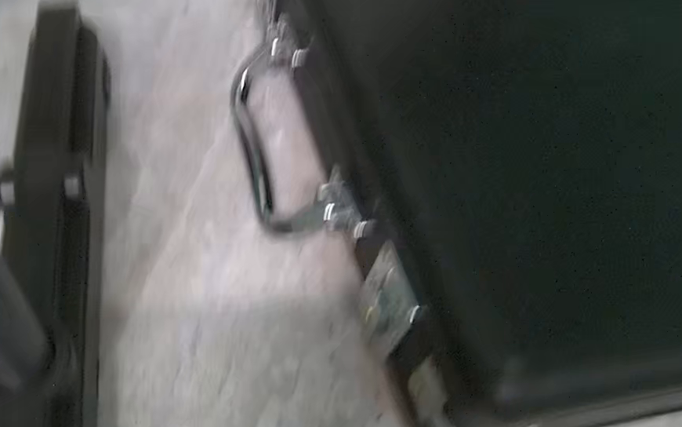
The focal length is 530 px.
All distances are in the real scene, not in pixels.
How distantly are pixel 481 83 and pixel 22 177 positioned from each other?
20.3 centimetres

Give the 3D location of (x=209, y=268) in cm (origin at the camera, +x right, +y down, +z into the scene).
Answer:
(-6.2, 2.4, 24.0)

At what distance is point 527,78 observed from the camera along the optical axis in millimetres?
263

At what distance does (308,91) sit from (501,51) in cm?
9.0

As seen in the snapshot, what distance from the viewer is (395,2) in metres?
0.281

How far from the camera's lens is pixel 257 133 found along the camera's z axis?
0.959 feet

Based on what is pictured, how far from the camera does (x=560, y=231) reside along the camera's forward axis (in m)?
0.214

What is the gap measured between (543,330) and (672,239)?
6.8 centimetres

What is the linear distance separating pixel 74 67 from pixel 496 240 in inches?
8.31

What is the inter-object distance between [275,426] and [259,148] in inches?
5.34

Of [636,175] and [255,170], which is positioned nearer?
[636,175]

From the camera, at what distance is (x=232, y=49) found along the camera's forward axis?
333 mm

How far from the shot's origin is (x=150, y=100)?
0.294 meters

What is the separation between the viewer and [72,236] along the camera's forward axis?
7.88 inches

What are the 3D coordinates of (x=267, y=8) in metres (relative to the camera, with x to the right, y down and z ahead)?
(-0.048, -0.119, 0.331)

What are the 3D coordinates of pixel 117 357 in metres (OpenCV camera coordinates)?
(-0.094, 0.057, 0.207)

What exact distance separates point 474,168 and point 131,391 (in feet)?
0.522

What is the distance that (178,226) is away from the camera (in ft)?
0.820

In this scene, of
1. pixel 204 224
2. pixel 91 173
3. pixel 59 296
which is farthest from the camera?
pixel 204 224

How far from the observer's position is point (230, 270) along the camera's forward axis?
24.3cm

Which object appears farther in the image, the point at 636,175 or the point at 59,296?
the point at 636,175

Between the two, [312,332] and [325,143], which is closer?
[312,332]

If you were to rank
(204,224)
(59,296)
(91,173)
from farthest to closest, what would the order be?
(204,224)
(91,173)
(59,296)
